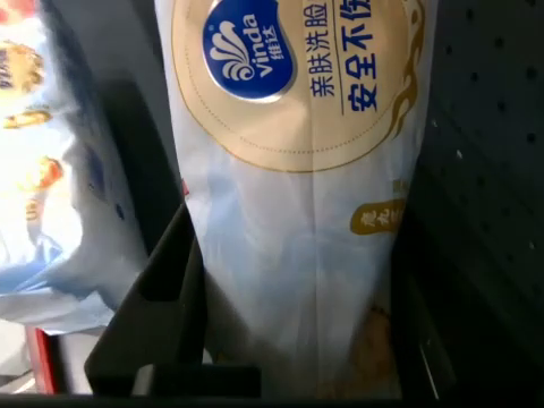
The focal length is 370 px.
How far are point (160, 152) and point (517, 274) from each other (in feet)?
0.87

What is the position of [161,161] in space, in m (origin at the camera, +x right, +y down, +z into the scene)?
(-0.086, -0.033, 0.287)

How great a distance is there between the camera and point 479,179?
25.5 centimetres

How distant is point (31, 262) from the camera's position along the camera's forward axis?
0.15 metres

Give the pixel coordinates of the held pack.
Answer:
(297, 227)

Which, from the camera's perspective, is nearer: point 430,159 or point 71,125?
point 71,125

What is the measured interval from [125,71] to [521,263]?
0.34 metres

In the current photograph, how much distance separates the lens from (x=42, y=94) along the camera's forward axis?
7.40 inches

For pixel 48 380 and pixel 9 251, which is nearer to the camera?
pixel 9 251

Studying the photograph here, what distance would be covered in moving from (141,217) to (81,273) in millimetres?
110

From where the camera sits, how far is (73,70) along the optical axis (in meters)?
0.22

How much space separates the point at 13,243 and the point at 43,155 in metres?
0.04

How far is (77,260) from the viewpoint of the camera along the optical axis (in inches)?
6.01

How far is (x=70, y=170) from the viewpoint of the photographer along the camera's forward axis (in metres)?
0.16

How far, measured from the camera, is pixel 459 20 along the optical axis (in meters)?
0.24

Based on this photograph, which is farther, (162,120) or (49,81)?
(162,120)

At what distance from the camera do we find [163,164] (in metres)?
0.28

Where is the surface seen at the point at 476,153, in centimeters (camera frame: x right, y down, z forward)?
(13.5, -3.4, 25.1)
